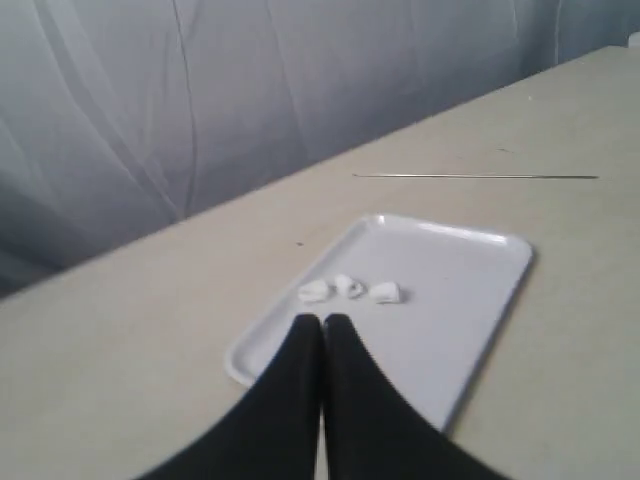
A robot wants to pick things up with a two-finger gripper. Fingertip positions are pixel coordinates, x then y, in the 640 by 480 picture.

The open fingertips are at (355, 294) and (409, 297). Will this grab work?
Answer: No

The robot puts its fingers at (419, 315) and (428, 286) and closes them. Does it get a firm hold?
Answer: No

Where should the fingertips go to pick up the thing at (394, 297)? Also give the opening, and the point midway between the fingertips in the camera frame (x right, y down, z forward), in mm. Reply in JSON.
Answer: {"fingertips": [[378, 316], [392, 278]], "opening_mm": 53, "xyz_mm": [62, 72, 451]}

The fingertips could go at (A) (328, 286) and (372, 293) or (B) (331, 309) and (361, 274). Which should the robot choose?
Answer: B

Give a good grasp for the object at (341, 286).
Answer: [[329, 311], [364, 272]]

